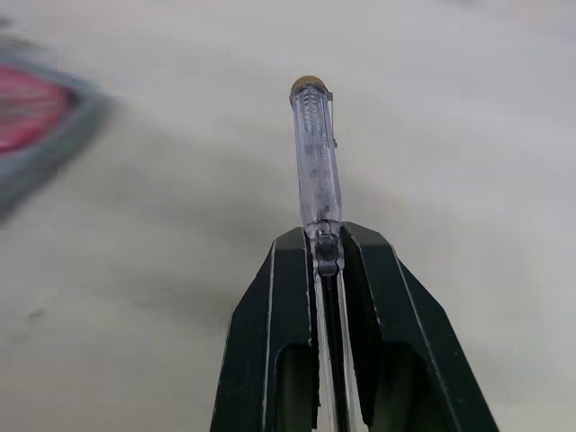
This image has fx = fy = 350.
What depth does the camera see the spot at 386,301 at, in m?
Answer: It's roughly 0.063 m from the lens.
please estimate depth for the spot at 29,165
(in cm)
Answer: About 16.0 cm.
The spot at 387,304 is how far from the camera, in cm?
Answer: That's 6.2 cm.
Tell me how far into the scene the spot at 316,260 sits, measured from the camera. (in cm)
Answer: Estimated at 8.3 cm.
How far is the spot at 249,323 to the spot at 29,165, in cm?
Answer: Roughly 15.4 cm.
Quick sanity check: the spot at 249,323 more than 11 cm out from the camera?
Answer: nope
